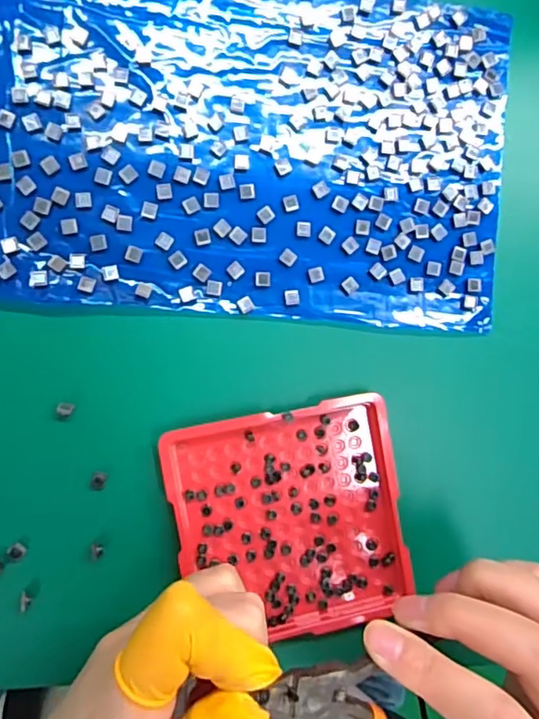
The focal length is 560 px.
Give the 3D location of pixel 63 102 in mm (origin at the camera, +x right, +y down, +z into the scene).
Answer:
(-86, -107, 235)

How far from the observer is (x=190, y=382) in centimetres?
24.7

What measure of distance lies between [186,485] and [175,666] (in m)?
0.10

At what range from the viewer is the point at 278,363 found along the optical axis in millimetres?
253

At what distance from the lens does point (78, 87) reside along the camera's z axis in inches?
9.29

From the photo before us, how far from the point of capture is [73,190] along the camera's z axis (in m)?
0.24

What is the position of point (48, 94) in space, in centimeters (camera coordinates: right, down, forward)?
(-9.1, -11.0, 23.4)

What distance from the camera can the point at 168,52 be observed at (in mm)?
243

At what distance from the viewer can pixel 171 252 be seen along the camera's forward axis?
0.24 m

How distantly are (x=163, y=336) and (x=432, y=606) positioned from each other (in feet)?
0.48

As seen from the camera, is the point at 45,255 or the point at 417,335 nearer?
the point at 45,255

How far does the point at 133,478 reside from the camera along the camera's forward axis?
0.24 m

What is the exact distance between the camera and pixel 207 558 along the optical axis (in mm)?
247

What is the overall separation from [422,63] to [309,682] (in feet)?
0.85

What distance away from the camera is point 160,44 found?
0.24m

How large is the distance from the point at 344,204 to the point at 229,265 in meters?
0.06

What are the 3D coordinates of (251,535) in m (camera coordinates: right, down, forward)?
(-0.008, 0.078, 0.251)

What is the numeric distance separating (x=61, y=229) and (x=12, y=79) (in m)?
0.06

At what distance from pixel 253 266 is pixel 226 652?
15.2 centimetres

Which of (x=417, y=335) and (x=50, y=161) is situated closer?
(x=50, y=161)
